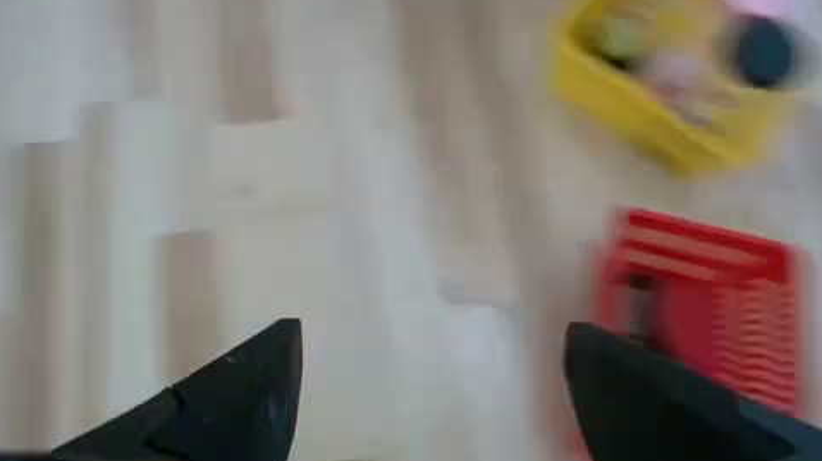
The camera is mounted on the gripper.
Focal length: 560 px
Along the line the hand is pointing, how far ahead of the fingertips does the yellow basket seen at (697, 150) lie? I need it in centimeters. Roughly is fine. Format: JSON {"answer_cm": 26}
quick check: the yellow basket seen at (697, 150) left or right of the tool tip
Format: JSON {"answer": "right"}
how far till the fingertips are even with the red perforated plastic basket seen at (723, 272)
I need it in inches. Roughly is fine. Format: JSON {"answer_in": 9}
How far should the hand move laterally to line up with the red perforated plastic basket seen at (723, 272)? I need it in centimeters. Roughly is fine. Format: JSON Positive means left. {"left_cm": -20}
